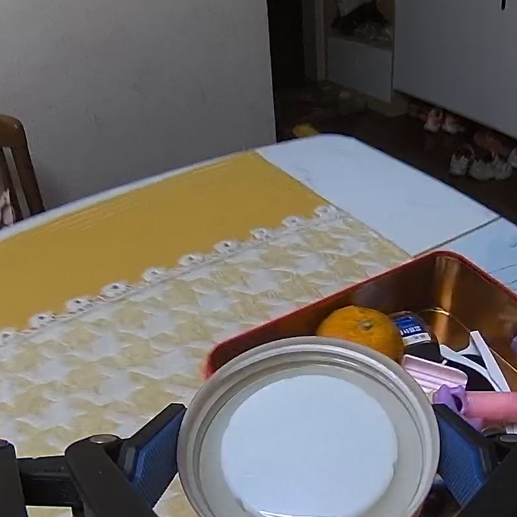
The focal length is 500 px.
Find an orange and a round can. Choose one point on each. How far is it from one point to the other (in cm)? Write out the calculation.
Orange: at (353, 323), depth ≈ 27.7 cm
Round can: at (273, 362), depth ≈ 15.6 cm
Offset across the image ≈ 3.7 cm
Depth offset = 27.7 - 15.6 = 12.1 cm
Distance = √(offset across the image² + depth offset²) = √(3.7² + 12.1²) = 12.7 cm
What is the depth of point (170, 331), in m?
0.363
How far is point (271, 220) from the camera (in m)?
0.472
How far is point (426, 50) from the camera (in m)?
2.231
